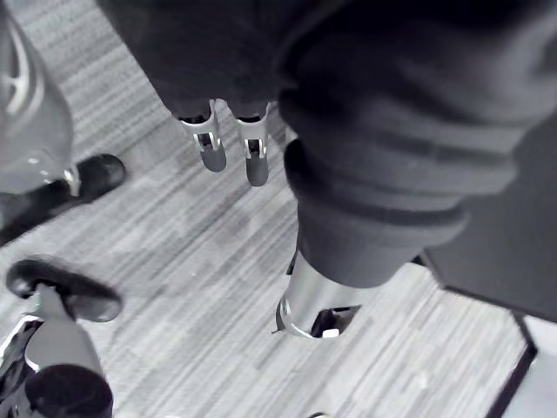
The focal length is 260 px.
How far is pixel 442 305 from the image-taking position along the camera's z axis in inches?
38.19

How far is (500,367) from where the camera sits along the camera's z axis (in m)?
1.167

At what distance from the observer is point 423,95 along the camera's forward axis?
0.258 feet

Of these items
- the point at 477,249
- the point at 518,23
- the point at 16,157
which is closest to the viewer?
the point at 518,23

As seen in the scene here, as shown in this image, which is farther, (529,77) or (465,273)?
(465,273)

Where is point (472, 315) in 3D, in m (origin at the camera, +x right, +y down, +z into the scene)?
(0.760, 0.403, 1.076)

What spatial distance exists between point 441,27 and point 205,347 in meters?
0.677

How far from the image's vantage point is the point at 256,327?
64.7cm

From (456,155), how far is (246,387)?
73.5cm

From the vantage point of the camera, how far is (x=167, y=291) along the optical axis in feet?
1.823

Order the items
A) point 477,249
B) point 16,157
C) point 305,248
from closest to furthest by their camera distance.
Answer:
point 305,248 < point 16,157 < point 477,249

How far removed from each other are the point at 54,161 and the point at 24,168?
0.029 m

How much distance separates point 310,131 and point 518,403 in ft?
5.155

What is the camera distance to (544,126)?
25.9 cm

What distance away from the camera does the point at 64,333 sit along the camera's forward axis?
0.324m

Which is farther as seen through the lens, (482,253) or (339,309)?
(482,253)

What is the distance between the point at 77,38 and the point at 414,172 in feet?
2.030

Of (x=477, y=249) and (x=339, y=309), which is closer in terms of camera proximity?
(x=339, y=309)

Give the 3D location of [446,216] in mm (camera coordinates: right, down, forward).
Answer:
(72, -1, 118)

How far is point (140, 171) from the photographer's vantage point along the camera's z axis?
0.514 metres

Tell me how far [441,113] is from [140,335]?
25.31 inches

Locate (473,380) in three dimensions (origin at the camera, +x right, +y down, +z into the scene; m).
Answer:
(0.808, 0.706, 1.132)

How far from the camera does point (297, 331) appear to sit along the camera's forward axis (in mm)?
249
